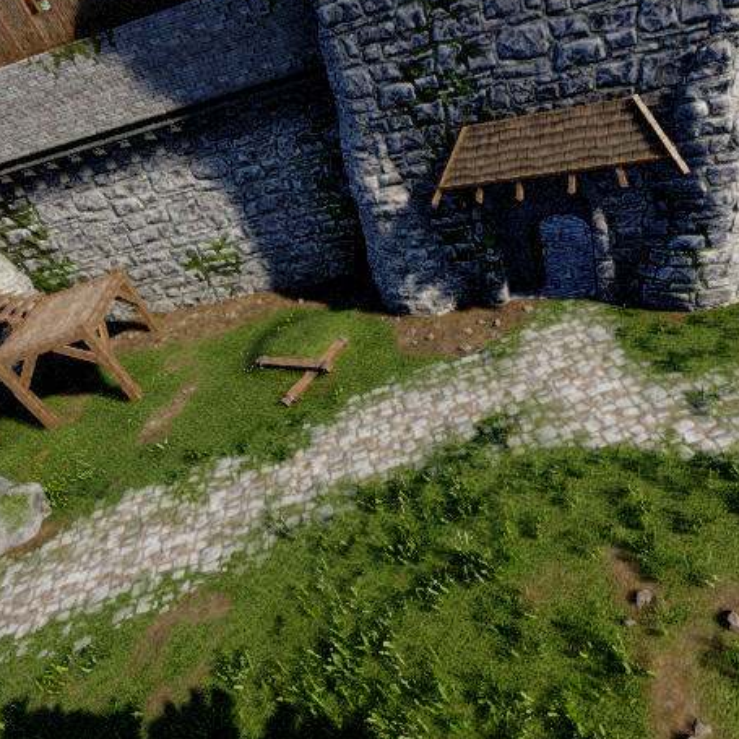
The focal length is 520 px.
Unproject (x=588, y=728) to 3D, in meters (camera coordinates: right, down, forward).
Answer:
(3.30, 5.29, 8.17)

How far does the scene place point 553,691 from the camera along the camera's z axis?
28.4 ft

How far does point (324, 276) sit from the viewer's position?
20.6 meters

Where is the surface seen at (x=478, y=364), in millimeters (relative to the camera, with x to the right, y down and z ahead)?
(3157, -203, 14795)

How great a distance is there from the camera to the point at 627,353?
1324 centimetres

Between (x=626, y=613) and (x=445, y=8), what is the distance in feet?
43.2

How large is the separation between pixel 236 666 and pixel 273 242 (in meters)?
13.9

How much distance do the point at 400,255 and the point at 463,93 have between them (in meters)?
5.37

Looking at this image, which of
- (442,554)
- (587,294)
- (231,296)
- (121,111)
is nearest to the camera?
(442,554)

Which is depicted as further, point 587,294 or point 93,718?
point 587,294

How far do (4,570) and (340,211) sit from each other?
1428 cm

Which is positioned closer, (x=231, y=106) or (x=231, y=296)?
(x=231, y=106)

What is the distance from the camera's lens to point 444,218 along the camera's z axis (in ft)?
50.4

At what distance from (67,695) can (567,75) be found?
17.2 metres

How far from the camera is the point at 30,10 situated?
16.2 meters

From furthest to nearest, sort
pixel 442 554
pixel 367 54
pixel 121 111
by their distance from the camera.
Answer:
pixel 121 111, pixel 367 54, pixel 442 554

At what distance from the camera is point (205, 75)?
51.2 feet

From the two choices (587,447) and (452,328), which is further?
(452,328)

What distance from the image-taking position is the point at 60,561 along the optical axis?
14460 mm

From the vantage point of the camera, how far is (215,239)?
2007cm

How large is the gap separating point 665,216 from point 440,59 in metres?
7.14

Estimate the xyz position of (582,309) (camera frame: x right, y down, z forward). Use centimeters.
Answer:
(642, -185, 1509)

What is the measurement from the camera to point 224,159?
17.9 m
